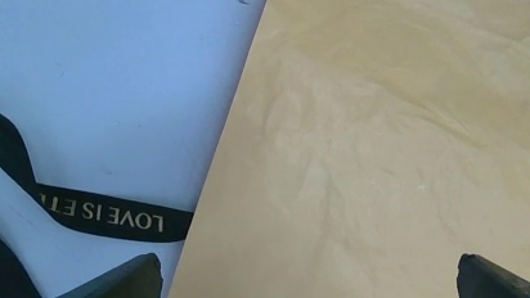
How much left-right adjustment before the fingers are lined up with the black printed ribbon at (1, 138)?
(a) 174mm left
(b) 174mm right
a
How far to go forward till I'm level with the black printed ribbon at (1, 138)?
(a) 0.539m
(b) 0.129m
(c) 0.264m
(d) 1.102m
b
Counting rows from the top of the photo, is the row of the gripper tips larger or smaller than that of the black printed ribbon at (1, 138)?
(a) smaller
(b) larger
b
